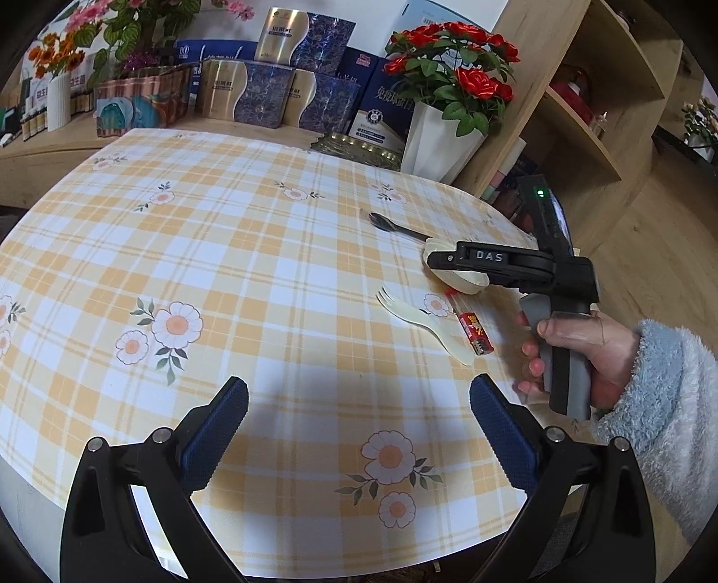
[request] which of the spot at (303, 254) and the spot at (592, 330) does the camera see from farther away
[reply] The spot at (303, 254)
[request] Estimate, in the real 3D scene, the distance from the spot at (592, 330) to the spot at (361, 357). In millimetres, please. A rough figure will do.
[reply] 190mm
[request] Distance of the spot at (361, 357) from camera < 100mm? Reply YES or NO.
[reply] NO
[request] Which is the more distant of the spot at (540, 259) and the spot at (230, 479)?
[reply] The spot at (540, 259)
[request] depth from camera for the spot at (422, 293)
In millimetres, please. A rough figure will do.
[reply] 286mm
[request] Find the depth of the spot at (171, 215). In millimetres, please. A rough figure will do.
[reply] 229mm
